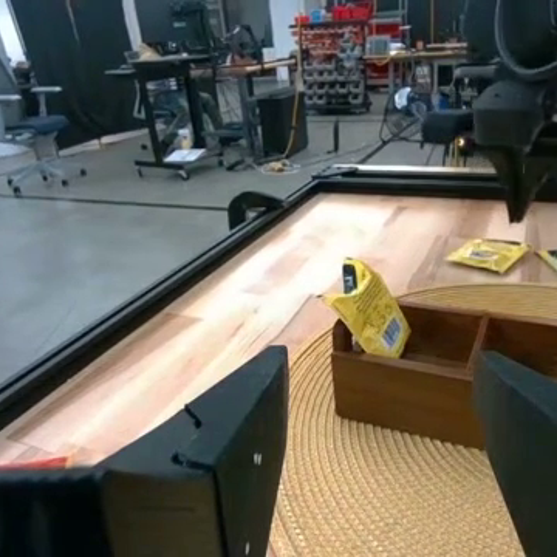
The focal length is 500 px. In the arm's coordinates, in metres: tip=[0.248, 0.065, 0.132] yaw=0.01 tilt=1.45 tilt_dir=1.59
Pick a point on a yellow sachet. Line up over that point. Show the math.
Yellow sachet: at (370, 310)
Where the gripper would land: below the image
Offset right in the image: about 0.001 m
Offset up in the image: about 0.175 m
Image right, in the arm's axes = (cos(yaw), sin(yaw)) = (cos(0.01), sin(0.01)) = (1.000, 0.010)
Image up, in the arm's axes = (-sin(yaw), cos(yaw)) = (-0.010, 1.000)
Move = offset right * image right + offset up * image up = 0.001 * (1.000, 0.010) + 0.175 * (-0.010, 1.000) = (-0.001, 0.175) m
New position = tip + move = (0.248, 0.065) + (-0.001, 0.175) = (0.247, 0.240) m
Distance to move = sqrt((-0.001)^2 + 0.175^2) = 0.175 m
Lined up already (within 0.02 m)? 0.175 >= 0.02, so no
